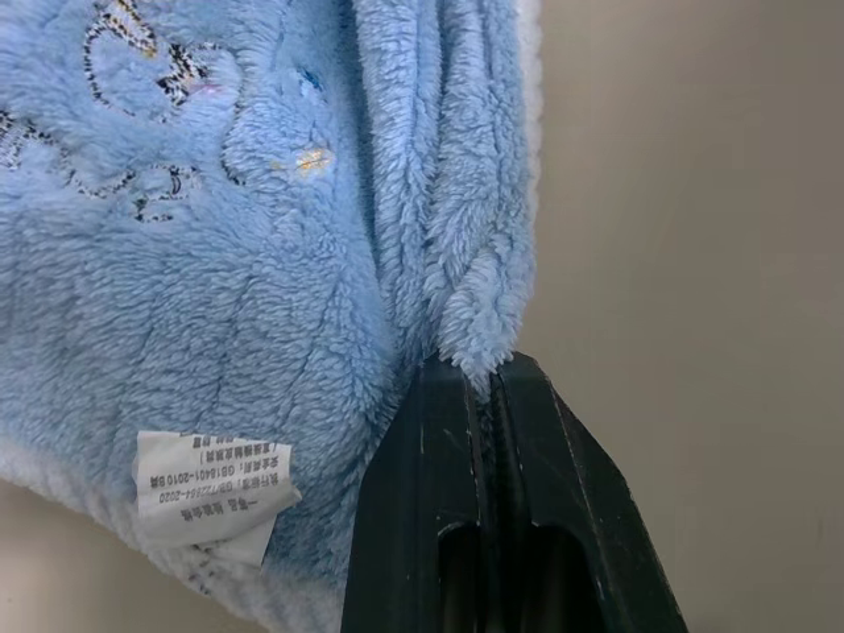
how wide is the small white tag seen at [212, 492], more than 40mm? No.
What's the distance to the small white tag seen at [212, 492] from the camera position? Around 7.9cm.
